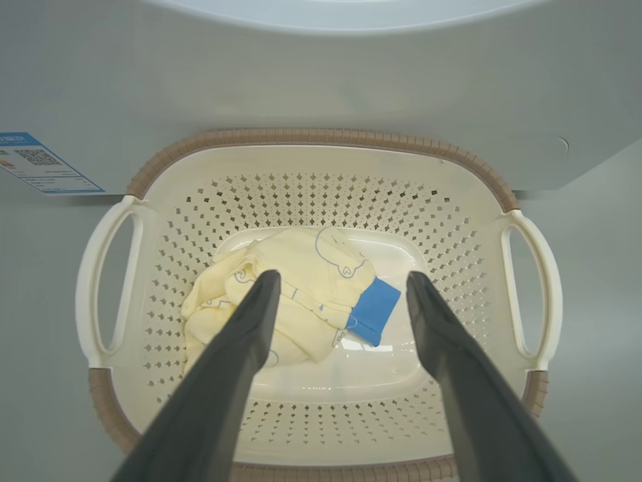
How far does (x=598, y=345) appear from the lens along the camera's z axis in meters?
0.356

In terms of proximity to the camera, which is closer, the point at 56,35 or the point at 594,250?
the point at 56,35

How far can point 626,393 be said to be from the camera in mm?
340

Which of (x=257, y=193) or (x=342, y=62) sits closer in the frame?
(x=342, y=62)

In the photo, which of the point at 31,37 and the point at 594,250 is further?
the point at 594,250

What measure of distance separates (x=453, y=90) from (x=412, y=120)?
3.8 cm

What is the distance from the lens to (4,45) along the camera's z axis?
175mm

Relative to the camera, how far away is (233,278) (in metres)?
0.300

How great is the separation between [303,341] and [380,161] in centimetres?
18.0

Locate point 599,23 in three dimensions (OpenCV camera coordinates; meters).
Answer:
(0.153, -0.120, 0.159)

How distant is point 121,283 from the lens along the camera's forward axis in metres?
0.251

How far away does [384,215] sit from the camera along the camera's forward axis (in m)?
0.349

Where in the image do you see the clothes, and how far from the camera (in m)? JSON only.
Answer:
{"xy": [297, 281], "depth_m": 0.315}

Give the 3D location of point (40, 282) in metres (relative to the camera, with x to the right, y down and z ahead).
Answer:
(-0.301, 0.045, 0.363)

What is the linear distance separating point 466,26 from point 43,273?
45.4 centimetres

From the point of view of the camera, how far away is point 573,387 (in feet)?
1.123

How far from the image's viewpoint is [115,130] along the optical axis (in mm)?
251

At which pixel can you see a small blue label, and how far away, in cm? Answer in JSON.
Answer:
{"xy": [27, 161], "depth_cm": 28.6}
